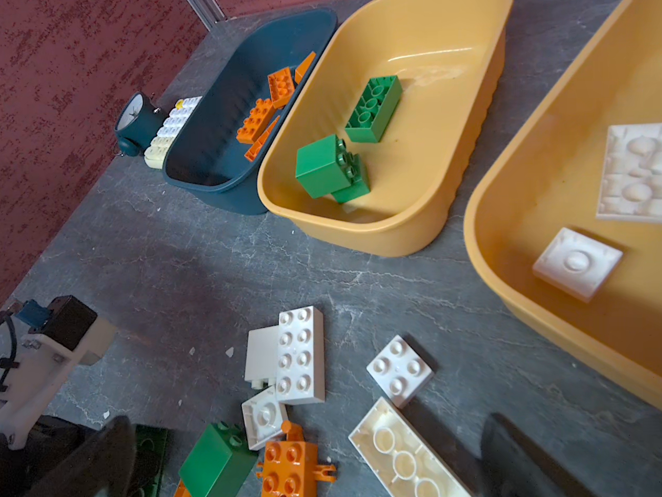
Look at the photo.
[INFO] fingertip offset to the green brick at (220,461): left by 2.2 inches, down by 5.9 inches and forward by 3.6 inches
